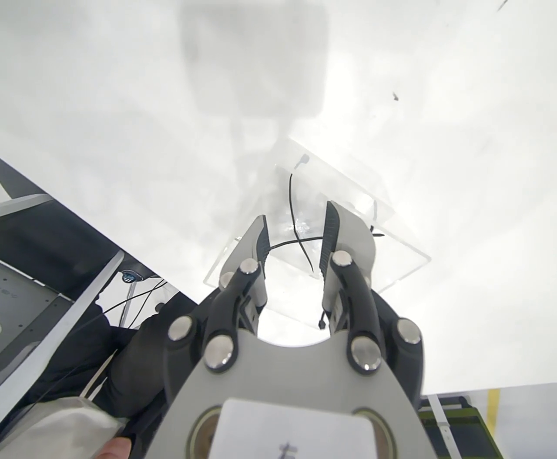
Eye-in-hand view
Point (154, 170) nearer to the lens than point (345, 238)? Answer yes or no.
No
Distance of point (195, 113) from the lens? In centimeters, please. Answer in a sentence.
The camera is 10.9 cm from point (195, 113).
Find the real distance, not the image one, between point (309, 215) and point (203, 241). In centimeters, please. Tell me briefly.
Straight line: 9.1 cm.
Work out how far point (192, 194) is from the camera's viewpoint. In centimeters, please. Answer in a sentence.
It's about 13.6 cm away.
